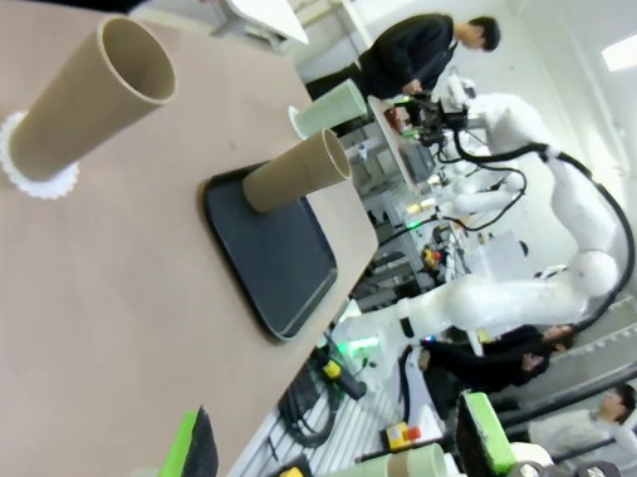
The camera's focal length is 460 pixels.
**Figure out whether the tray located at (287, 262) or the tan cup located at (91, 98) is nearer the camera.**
the tan cup

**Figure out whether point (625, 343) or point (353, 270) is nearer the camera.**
point (353, 270)

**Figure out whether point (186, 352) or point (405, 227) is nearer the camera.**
point (186, 352)

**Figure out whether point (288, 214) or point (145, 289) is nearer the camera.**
point (145, 289)

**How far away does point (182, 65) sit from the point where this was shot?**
697mm

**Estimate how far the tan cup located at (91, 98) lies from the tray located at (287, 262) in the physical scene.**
492mm

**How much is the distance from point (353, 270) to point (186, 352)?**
596mm

